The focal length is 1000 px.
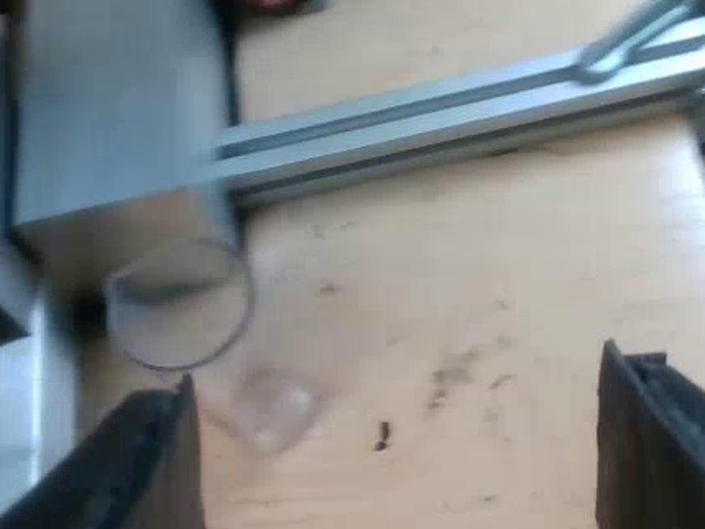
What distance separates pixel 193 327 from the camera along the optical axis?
1.600 ft

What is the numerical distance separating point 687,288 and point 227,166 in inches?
8.74

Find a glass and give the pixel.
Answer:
(176, 299)

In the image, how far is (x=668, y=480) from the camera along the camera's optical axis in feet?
0.330

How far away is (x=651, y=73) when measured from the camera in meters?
0.472

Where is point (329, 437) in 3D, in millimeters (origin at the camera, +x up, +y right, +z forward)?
(-77, -10, 446)

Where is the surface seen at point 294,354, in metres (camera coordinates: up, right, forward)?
(-0.042, -0.027, 0.469)

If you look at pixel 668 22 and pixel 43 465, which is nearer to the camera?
pixel 43 465

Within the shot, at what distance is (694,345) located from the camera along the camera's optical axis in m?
0.433

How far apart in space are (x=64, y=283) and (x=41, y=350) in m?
0.046

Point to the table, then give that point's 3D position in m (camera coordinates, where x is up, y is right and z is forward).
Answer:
(525, 306), at (-0.019, 0.079, 0.458)

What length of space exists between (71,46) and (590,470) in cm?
30.7

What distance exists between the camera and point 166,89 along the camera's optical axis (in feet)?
1.505

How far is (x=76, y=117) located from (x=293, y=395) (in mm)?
160

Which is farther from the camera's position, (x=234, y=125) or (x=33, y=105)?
(x=234, y=125)

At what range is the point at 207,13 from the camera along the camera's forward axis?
0.530 m

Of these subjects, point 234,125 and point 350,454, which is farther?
point 234,125

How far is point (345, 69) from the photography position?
0.549 metres

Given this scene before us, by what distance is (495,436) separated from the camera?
0.432 meters
